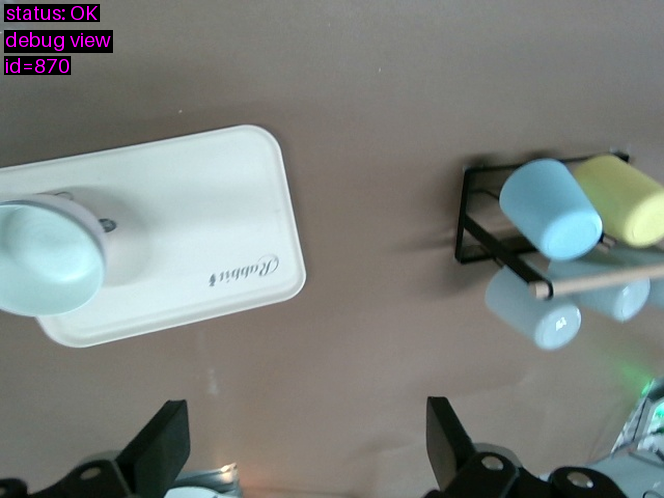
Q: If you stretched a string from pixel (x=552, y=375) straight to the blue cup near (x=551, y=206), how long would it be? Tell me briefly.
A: ~49.2 cm
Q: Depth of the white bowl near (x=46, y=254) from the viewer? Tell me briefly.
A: The camera is 41.4 cm from the white bowl near (x=46, y=254).
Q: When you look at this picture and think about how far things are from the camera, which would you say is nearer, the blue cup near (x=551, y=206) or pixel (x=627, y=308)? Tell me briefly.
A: It looks like the blue cup near (x=551, y=206) is nearer.
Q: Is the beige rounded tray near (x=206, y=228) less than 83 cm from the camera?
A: yes
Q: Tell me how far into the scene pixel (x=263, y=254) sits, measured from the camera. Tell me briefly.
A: 48.4 cm or so.
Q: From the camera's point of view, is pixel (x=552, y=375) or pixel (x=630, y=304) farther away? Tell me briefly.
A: The more distant is pixel (x=552, y=375).
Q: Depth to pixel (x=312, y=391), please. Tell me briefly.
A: Approximately 61.8 cm.
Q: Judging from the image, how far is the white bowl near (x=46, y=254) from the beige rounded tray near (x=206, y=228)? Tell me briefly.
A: Close to 16.3 cm.
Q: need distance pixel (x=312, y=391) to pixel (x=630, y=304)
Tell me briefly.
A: Looks like 43.0 cm.
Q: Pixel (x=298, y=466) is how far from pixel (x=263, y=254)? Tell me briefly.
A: About 43.1 cm.
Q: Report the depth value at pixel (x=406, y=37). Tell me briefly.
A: Pixel (x=406, y=37) sits about 40.4 cm away.
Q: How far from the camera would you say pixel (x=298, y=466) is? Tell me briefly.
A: Roughly 70.1 cm.
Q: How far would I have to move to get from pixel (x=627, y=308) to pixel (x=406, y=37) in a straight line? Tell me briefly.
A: They're about 37.1 cm apart.
